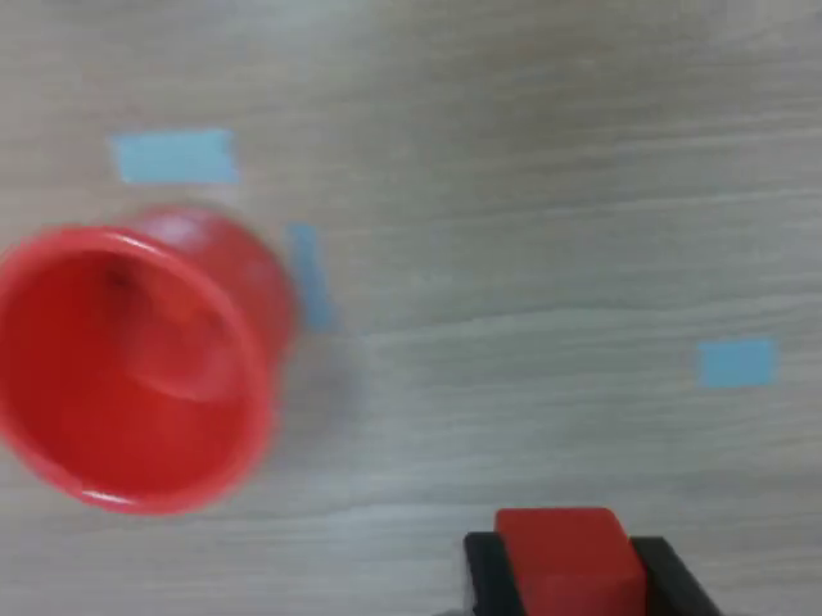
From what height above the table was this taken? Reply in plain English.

The lens's height over the table is 28.3 centimeters.

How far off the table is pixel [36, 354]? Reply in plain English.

Measured up from the table, pixel [36, 354] is at 4.9 centimeters.

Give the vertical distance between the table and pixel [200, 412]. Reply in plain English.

Pixel [200, 412] is 1.7 centimeters above the table.

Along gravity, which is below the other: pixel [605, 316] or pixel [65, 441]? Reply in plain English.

The one that's lower is pixel [605, 316].

